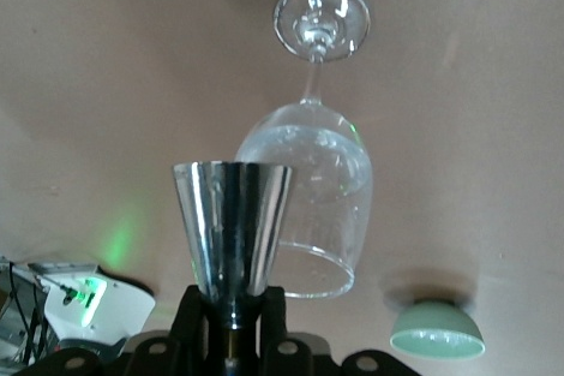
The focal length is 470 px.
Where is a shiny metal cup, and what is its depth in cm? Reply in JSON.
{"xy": [231, 201], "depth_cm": 13.6}
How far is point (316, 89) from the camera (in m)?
0.39
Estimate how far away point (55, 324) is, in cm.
81.9
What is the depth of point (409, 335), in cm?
71.8
